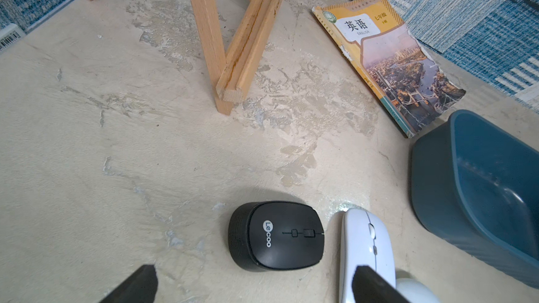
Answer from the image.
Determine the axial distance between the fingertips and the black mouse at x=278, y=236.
69 mm.
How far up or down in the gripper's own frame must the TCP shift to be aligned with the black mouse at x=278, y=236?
50 mm down.
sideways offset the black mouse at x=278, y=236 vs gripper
18 mm to the right.
